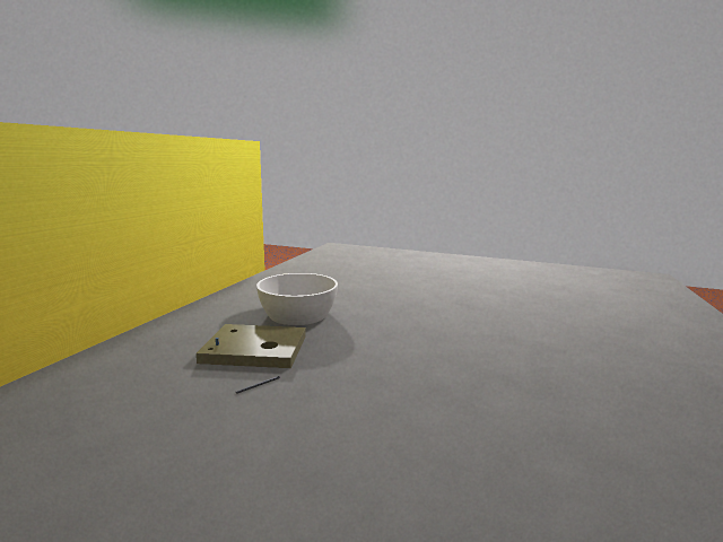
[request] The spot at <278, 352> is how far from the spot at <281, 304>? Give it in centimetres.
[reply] 13 centimetres
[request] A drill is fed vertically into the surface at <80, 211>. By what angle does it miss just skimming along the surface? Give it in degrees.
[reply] 0°
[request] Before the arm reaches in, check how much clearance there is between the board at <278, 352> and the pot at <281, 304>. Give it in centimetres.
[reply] 3 centimetres
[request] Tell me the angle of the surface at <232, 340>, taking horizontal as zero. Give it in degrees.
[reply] 0°
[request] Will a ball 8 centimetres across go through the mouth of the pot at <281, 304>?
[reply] Yes
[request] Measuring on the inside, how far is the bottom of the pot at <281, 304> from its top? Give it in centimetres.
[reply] 5 centimetres
